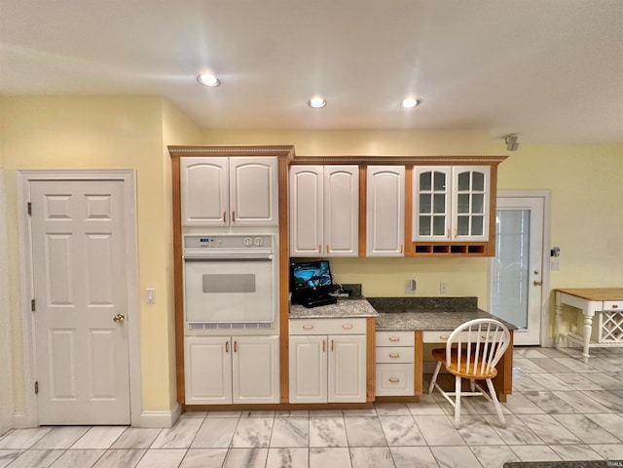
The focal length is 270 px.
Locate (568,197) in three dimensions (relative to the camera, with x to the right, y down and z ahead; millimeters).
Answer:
(3256, -463, 3490)

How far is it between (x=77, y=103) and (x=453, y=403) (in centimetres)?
394

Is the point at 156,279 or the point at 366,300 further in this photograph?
the point at 366,300

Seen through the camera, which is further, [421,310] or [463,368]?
[421,310]

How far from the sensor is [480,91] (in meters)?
2.11

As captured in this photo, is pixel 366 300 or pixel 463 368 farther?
pixel 366 300

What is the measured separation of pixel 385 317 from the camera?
2762 mm

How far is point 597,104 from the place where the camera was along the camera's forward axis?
7.66ft

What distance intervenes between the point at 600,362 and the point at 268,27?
4883 millimetres

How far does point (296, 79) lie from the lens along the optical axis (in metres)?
1.96

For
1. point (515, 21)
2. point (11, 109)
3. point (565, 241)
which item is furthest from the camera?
point (565, 241)

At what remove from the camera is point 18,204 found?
216cm

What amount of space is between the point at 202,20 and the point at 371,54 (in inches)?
37.6

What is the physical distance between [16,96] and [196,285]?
6.64 ft

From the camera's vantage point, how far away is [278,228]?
2.38 m

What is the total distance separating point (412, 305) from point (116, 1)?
10.7ft

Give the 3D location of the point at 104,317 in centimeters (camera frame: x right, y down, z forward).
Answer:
(-167, 67, 222)

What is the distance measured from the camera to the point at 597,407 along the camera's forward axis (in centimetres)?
247

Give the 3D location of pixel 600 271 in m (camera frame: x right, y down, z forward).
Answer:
(3.70, 0.48, 3.53)

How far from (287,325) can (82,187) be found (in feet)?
6.54

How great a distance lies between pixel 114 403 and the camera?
2244 millimetres

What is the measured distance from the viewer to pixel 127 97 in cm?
219

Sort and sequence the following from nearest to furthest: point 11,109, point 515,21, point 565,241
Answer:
point 515,21 → point 11,109 → point 565,241
